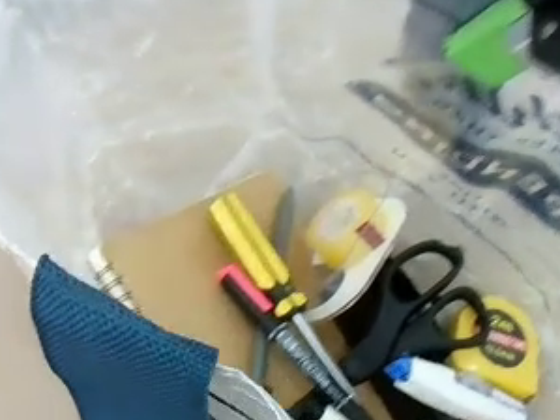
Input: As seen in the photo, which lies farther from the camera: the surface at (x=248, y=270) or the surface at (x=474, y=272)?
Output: surface at (x=474, y=272)
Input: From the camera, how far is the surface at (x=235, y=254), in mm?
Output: 351
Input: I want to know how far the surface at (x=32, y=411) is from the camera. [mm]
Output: 387
